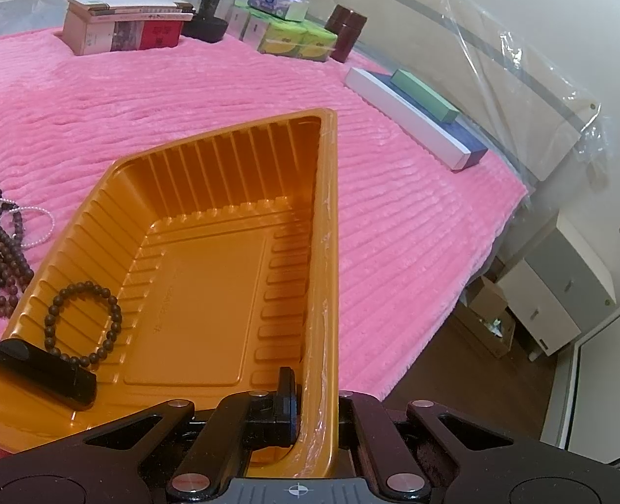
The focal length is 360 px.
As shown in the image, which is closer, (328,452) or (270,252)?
(328,452)

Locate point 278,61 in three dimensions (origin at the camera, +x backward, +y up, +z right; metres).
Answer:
(-0.773, 0.444, -0.070)

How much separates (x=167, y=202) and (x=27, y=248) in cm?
13.2

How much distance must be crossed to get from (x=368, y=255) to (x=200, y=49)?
0.574 metres

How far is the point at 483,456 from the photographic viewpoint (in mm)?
56

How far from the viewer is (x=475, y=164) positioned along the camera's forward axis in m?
0.878

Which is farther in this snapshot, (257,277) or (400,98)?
(400,98)

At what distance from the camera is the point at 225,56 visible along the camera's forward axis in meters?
0.673

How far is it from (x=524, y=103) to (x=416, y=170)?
100.5 cm

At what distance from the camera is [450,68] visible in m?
1.357

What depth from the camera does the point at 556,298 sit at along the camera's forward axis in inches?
45.78

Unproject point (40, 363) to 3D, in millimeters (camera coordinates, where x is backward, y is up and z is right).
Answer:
(-161, -59, -153)

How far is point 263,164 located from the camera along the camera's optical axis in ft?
0.932

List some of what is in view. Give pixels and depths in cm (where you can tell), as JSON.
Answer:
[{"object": "white nightstand", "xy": [558, 289], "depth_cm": 115.1}, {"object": "orange tray", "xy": [326, 244], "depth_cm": 14.7}, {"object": "brown bead bracelet", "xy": [83, 320]}]

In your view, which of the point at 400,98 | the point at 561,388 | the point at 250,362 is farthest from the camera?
the point at 561,388

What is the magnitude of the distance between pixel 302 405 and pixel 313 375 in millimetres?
10

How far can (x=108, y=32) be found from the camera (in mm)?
504

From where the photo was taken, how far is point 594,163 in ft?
3.733
